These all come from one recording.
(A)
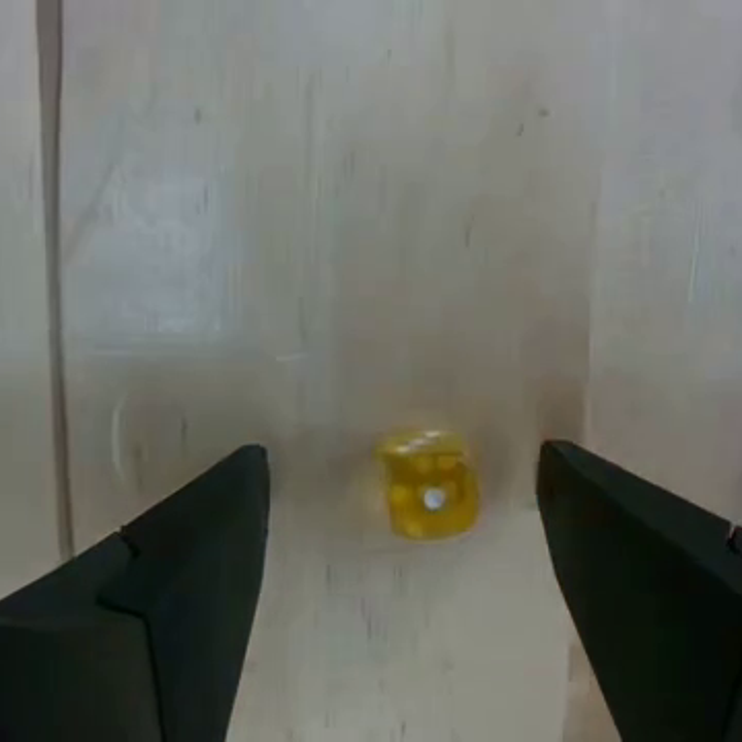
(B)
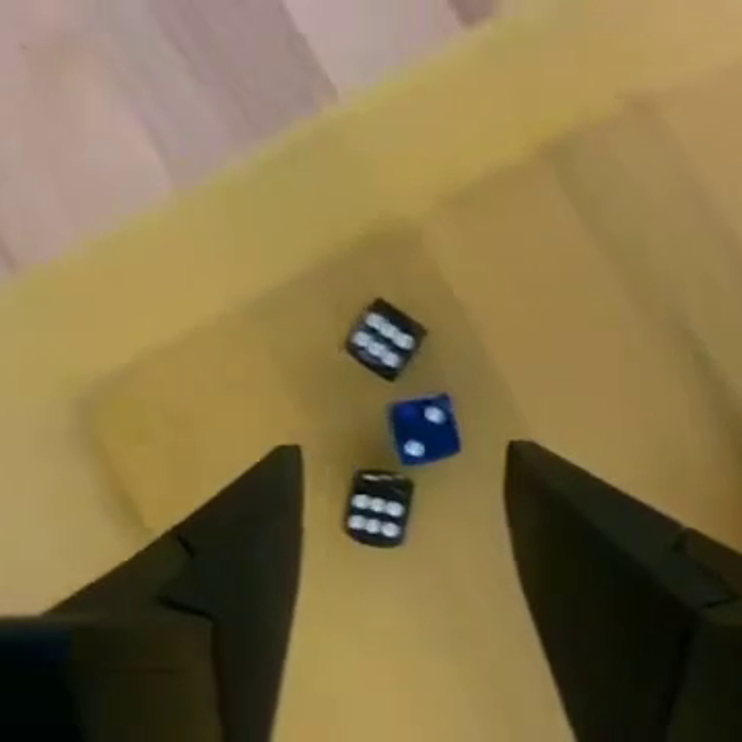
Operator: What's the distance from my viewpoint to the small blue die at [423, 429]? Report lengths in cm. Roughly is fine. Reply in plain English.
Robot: About 15 centimeters from the camera.
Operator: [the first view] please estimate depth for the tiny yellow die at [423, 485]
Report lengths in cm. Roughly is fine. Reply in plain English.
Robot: Estimated at 11 centimeters.
